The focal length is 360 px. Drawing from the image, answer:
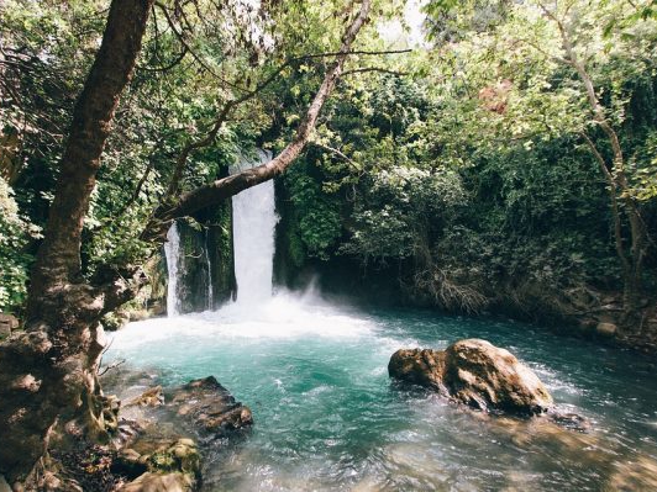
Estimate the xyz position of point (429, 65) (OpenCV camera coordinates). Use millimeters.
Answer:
(1192, -2148, 4390)

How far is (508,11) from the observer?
30.8 feet

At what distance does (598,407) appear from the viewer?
23.3ft

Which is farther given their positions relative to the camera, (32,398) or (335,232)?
(335,232)

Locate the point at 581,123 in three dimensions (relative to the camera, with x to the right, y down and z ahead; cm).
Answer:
(650, -316, 967)

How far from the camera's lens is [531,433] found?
5914mm

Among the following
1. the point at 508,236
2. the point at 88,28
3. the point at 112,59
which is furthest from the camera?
the point at 508,236

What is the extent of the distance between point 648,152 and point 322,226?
35.9 feet

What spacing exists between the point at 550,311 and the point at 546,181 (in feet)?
14.4

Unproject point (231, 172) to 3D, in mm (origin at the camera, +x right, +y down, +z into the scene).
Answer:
(-4530, -3440, 16759)

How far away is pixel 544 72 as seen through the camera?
1066 centimetres

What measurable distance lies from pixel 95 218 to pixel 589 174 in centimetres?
1451

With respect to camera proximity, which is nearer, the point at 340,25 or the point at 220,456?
the point at 220,456

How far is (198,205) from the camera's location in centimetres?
321

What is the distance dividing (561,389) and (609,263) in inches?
233

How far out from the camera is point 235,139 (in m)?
14.5

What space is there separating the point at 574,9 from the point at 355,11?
27.2ft

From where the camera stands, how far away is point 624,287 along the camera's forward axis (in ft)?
36.0

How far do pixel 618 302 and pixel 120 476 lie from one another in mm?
13066

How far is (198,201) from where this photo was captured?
10.4 ft

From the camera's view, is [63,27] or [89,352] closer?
[89,352]

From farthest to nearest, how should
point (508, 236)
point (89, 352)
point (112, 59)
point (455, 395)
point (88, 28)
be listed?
point (508, 236) > point (455, 395) > point (88, 28) > point (89, 352) > point (112, 59)

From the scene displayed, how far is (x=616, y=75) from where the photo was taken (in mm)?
10397
